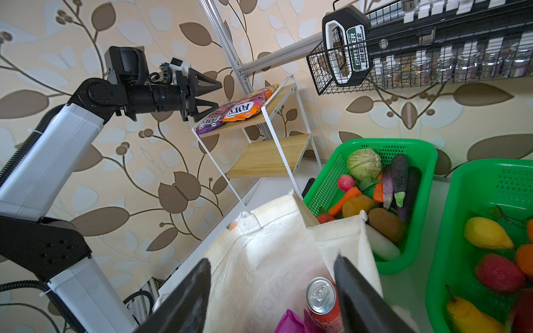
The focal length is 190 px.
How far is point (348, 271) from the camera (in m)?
0.08
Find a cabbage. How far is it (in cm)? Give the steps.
Pixel: (363, 163)
Edge pixels: (361, 149), (366, 177)
Size in pixels = √((366 - 361)² + (177 - 149)²) = 28 px
True size ≈ 8.2 cm
Depth = focal length × true size / size in pixels = 190 × 8.2 / 28 = 55.6 cm
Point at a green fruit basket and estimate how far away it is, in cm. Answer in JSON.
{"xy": [324, 193], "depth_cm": 56.8}
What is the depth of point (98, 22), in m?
0.52
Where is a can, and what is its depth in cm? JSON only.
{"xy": [321, 292], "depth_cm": 32.8}
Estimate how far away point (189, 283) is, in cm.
7.2
